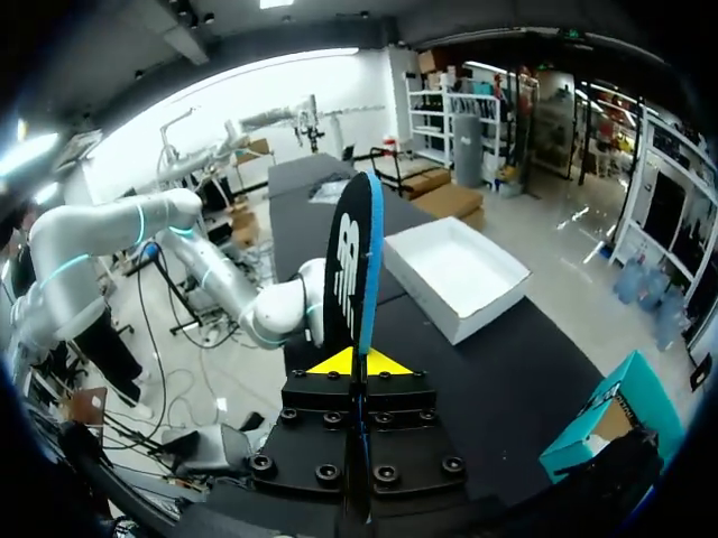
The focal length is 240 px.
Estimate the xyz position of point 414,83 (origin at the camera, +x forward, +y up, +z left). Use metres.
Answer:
(3.847, 3.804, -1.125)

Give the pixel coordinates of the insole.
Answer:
[357,263]

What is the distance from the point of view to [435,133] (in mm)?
3892

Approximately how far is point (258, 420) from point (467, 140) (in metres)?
3.731

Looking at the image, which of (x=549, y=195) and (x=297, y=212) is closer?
(x=297, y=212)

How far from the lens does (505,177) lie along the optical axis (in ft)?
8.923

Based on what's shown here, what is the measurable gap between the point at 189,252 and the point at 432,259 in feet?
2.423

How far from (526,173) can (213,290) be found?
3.979 meters

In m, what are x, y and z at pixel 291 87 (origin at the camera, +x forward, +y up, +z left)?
(3.437, 3.326, 1.316)

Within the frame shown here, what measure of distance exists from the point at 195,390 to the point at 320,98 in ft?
15.822

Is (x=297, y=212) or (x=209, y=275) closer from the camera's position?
(x=209, y=275)

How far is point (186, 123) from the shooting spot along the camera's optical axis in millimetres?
3000

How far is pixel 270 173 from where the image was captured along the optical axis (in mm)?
2216

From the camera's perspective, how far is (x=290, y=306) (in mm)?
450

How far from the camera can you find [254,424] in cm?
101.7

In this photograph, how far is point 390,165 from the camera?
178.38 inches

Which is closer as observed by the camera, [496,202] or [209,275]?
[209,275]

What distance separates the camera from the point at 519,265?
1.835 feet

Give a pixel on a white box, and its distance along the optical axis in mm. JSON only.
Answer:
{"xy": [466, 275], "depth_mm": 703}
